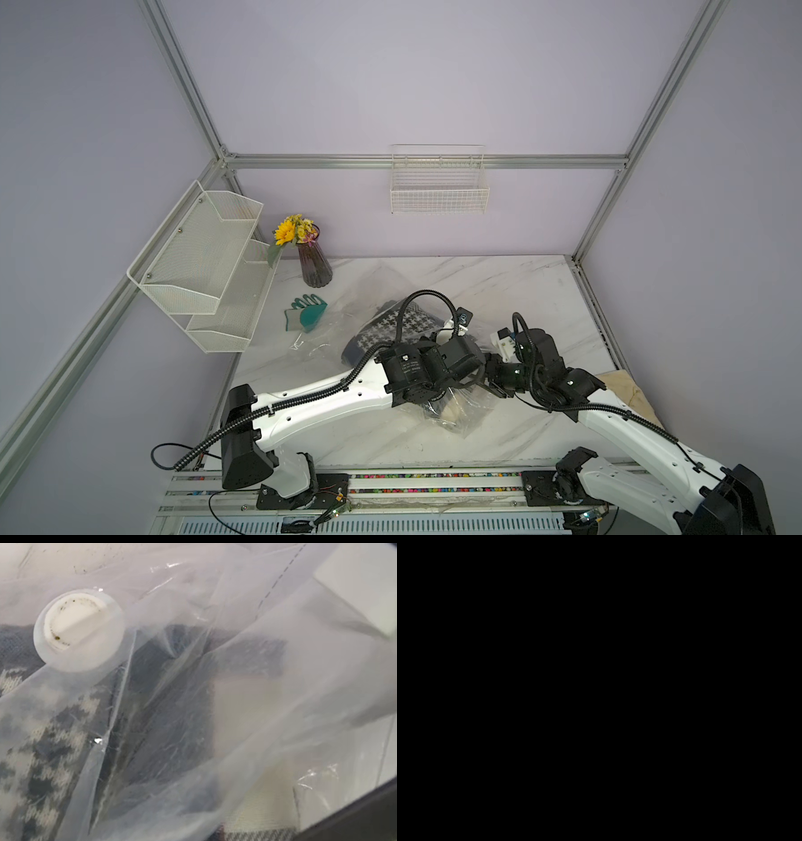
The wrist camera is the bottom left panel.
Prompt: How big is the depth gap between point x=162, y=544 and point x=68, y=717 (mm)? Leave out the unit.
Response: 202

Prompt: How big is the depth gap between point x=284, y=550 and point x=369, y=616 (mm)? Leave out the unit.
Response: 260

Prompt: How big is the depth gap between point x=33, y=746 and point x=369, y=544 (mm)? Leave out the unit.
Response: 41

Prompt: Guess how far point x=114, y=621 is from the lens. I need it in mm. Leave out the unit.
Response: 248

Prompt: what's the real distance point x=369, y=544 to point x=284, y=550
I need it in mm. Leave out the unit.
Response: 270

